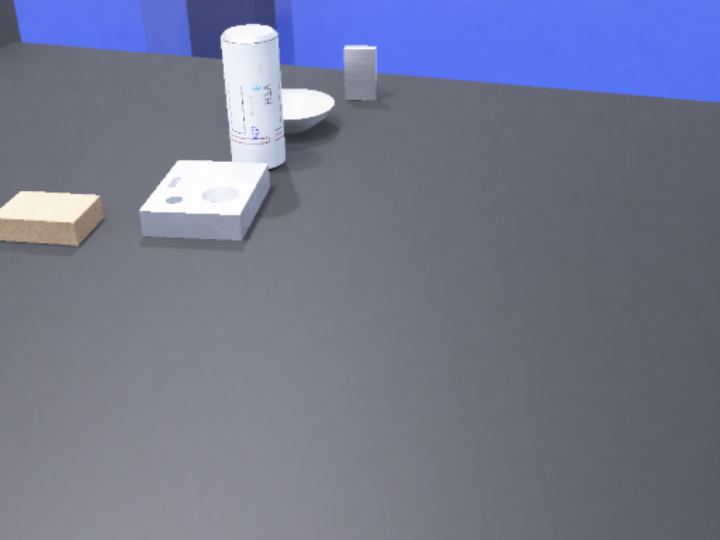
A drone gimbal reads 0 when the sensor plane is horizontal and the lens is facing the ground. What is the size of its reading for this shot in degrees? 61
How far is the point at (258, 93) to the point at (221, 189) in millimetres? 107
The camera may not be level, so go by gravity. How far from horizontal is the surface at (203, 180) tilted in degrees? 0
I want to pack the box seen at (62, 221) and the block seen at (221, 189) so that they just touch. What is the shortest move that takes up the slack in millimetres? 47
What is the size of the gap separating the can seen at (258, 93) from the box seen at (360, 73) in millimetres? 181
